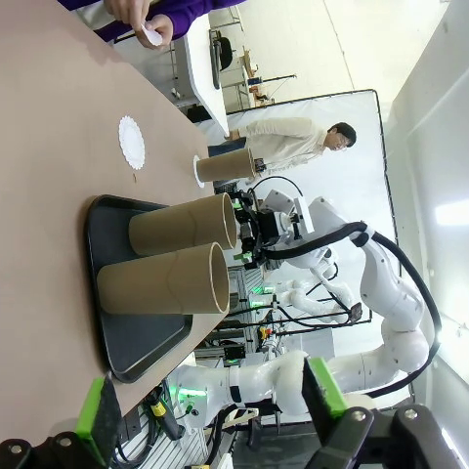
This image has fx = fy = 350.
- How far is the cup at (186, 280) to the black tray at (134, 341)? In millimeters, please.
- 186 mm
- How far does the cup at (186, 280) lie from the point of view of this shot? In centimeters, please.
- 38.3 cm
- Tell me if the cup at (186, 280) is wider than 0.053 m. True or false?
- True
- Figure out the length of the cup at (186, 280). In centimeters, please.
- 16.4 cm
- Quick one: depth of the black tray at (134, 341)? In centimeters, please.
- 50.8 cm
